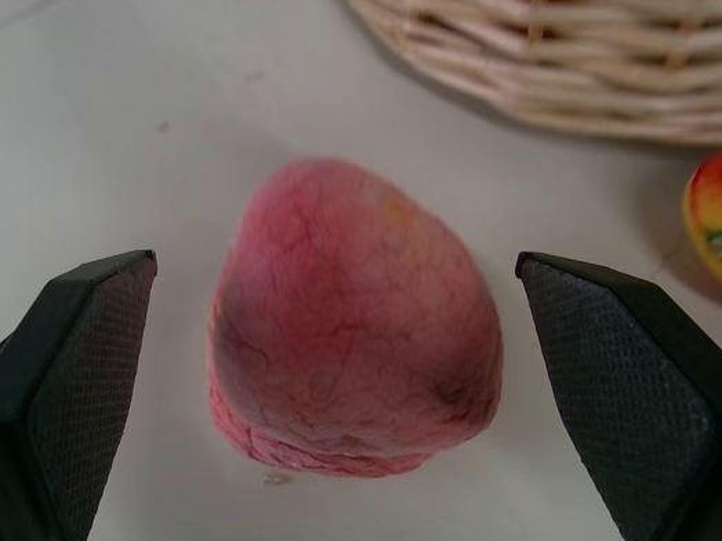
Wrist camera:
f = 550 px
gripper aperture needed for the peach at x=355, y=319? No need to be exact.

about 53 mm

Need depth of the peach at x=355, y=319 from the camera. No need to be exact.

about 89 mm

